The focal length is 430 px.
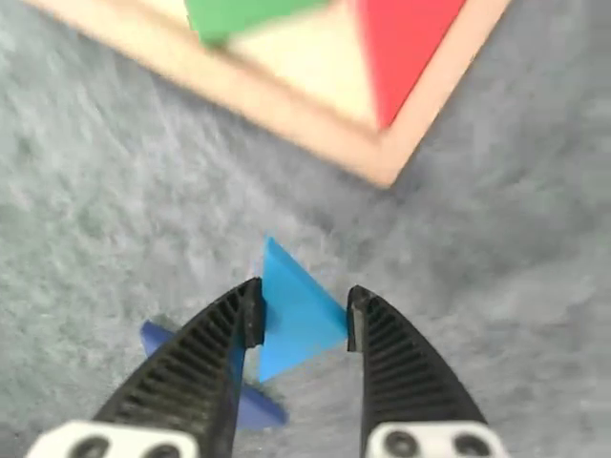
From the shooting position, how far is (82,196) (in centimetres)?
14.1

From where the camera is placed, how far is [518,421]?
0.174 m

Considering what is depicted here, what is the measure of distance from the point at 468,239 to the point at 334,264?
45mm

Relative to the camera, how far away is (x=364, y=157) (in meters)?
0.126

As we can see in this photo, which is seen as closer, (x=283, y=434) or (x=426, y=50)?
(x=426, y=50)

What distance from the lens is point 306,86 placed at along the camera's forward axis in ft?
0.395

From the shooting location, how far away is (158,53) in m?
0.116

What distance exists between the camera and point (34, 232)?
14.6 cm

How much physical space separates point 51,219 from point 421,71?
0.125 metres

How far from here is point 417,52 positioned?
0.114 metres

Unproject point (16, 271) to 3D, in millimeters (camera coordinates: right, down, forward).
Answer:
(-99, 17, 152)

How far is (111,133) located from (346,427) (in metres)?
0.142

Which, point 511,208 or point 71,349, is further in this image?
point 71,349

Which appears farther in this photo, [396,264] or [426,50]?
[396,264]

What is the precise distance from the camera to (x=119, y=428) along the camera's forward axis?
0.243 ft

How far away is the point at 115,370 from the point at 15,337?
0.039 m

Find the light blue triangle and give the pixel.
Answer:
[291, 329]

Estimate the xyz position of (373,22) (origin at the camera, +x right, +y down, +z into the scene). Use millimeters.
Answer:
(19, -51, 111)
